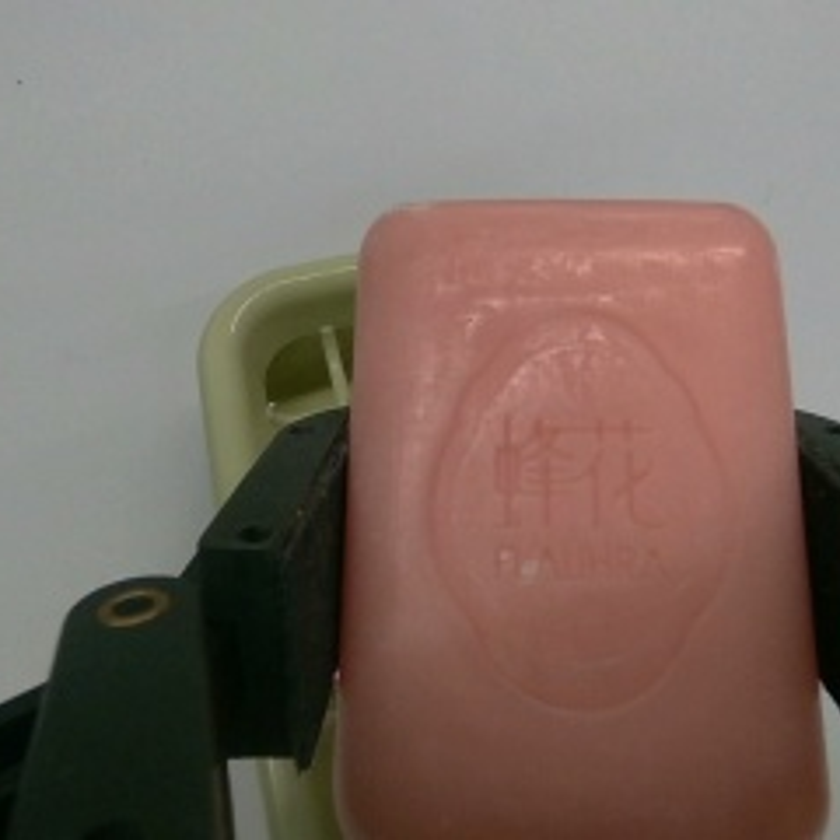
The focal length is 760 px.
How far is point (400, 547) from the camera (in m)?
0.079
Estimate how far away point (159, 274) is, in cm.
18.5
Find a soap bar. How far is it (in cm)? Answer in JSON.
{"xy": [579, 691], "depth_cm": 7.5}
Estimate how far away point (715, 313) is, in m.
0.084
